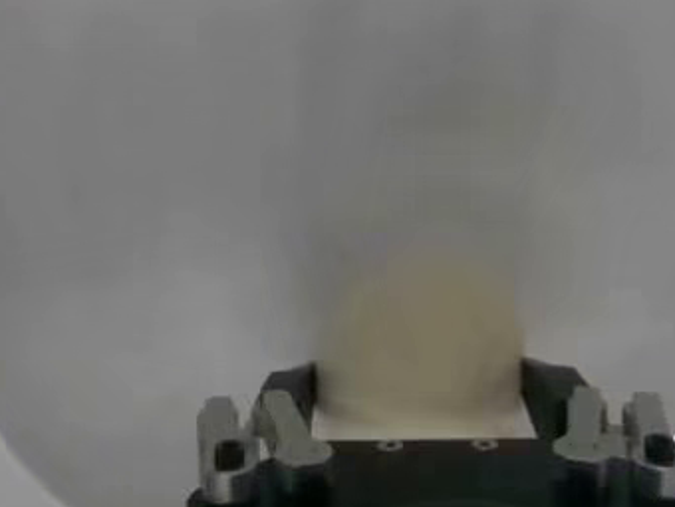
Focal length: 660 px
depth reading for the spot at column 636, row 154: 248 mm.
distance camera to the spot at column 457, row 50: 231 mm.
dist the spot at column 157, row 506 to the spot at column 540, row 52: 210 mm.
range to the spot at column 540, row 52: 236 mm.
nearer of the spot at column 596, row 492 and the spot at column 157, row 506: The spot at column 596, row 492.
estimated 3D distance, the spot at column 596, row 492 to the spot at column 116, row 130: 174 mm.
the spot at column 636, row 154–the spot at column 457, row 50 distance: 84 mm.
